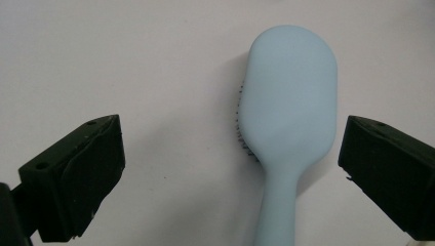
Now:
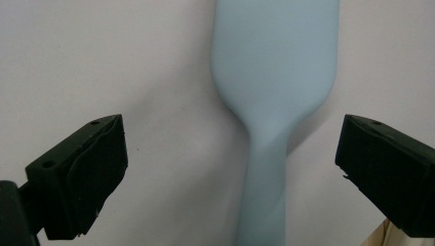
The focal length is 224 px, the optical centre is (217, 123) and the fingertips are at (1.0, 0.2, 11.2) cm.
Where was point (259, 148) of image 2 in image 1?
[274, 183]
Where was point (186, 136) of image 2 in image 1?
[208, 172]
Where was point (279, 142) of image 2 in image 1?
[292, 181]
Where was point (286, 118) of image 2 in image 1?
[298, 161]
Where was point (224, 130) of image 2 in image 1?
[241, 171]
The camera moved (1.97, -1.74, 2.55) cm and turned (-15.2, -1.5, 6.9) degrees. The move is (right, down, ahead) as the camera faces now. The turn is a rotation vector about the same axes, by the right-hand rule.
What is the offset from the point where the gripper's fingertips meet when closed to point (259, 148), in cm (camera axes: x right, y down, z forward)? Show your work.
In image 1: (274, 183)
Lens distortion: small
Corrected for the turn = (274, 183) rotated by (15.2, 1.5, -6.9) degrees = (282, 115)
Disparity in y = 115 - 148 = -33 px
Pixels from centre = 115 - 123 = -8 px
Depth = (focal length * move down - pixels from centre * move ahead) / disparity = (224 * (-1.74) - (-8) * 2.55) / (-33) = (-389.76 - (-20.4)) / (-33) = -369.36 / (-33) = 11.2 cm
Right of the camera = (x - centre x) * depth / focal length = (259 - 217) * 11.2 / 224 = 2.1 cm
Down from the camera = (y - centre y) * depth / focal length = (148 - 123) * 11.2 / 224 = 1.2 cm
Offset = (right, down, depth) - fingertips = (2.1, 1.2, 11.2) - (1.0, 0.2, 11.2) = (1.1, 1.0, 0.0) cm
Would the fingertips close on that exact spot? maybe
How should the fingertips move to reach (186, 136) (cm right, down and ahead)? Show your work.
In image 1: (208, 172)
Lens distortion: small
Corrected for the turn = (208, 172) rotated by (15.2, 1.5, -6.9) degrees = (216, 112)
Disparity in x = 216 - 186 = 30 px
Pixels from centre = 216 - 217 = -1 px
Depth = (focal length * move right - pixels from centre * move ahead) / disparity = (224 * 1.97 - (-1) * 2.55) / 30 = (441.28 - (-2.55)) / 30 = 443.83 / 30 = 14.8 cm
Right of the camera = (x - centre x) * depth / focal length = (186 - 217) * 14.8 / 224 = -2.0 cm
Down from the camera = (y - centre y) * depth / focal length = (136 - 123) * 14.8 / 224 = 0.9 cm
Offset = (right, down, depth) - fingertips = (-2.0, 0.9, 14.8) - (1.0, 0.2, 11.2) = (-3.0, 0.7, 3.6) cm
Would the fingertips close on that exact spot? no
